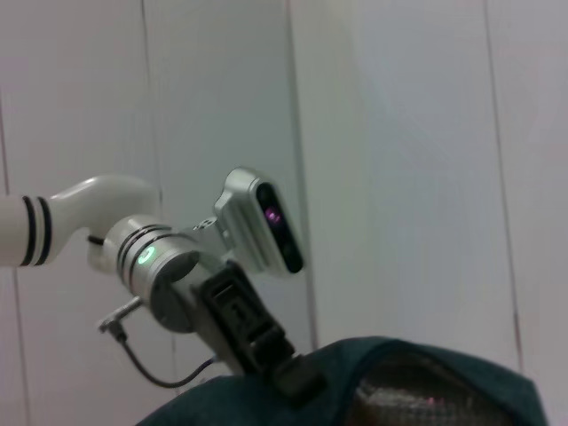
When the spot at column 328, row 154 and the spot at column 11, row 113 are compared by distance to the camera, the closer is the spot at column 328, row 154.
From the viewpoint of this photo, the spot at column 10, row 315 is 1.38 m away.
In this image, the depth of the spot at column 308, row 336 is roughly 1.42 m.
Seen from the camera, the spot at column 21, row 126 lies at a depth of 1.34 m.
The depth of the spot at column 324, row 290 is 1.26 m.
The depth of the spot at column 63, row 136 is 1.35 m.
